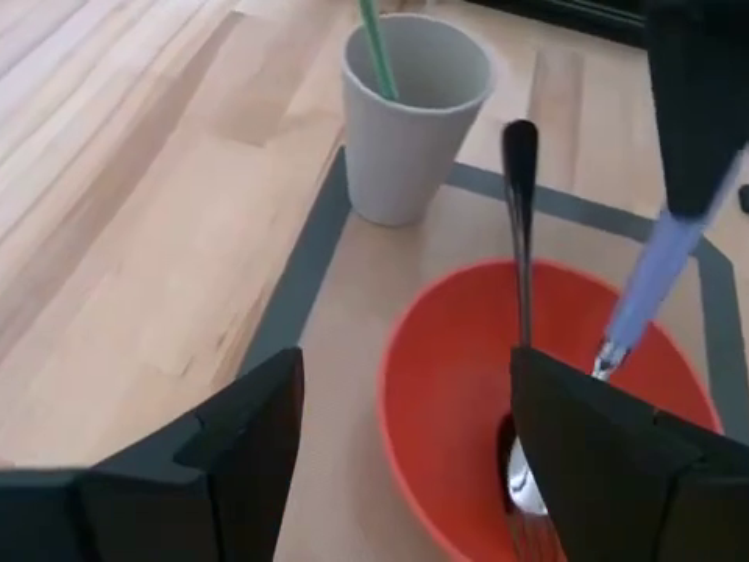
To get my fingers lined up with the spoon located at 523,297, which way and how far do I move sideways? 66 mm right
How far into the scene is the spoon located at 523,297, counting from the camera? 242 mm
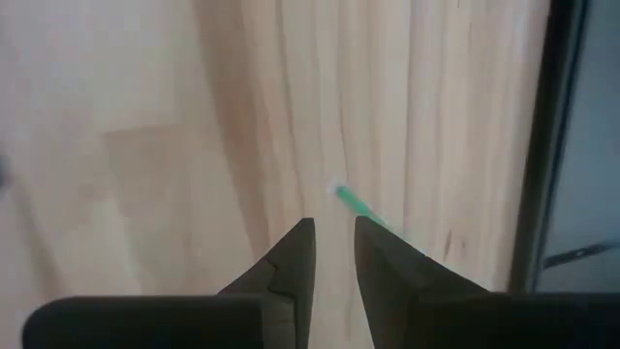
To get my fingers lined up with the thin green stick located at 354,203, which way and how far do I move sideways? 25 mm right
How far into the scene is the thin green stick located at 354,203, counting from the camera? 248 mm
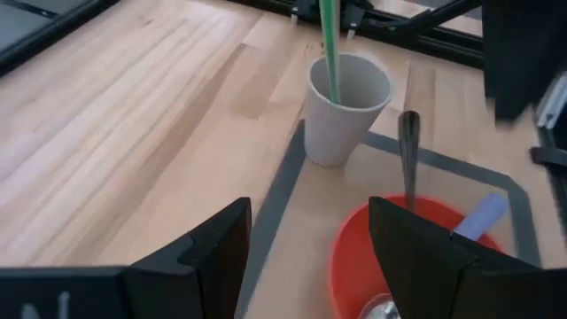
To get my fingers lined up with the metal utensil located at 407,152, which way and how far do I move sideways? 95 mm right
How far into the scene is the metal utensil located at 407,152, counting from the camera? 248 mm
